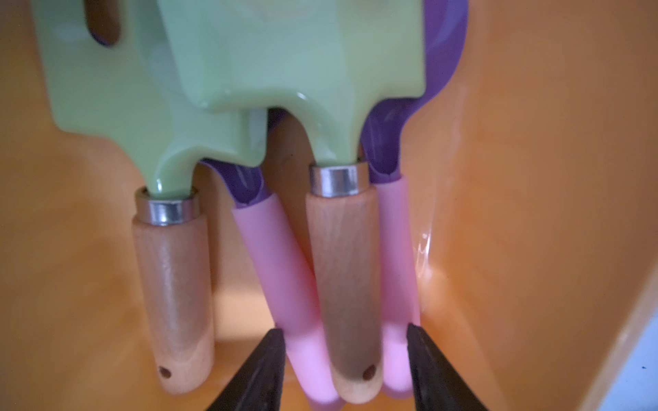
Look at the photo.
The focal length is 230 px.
Distance from the claw tips to the rake at (x=342, y=248) is estimated at 4.7 cm.
